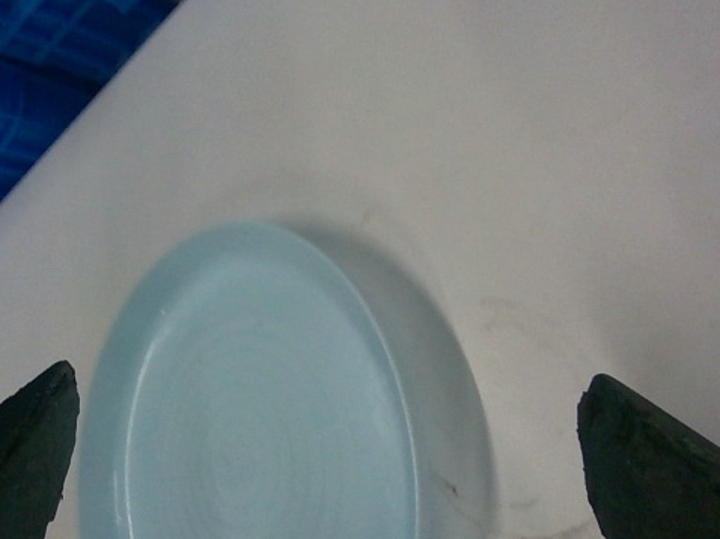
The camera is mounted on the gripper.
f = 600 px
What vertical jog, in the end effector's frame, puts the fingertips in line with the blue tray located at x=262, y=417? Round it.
10 cm down
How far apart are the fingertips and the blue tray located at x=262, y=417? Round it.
13 cm
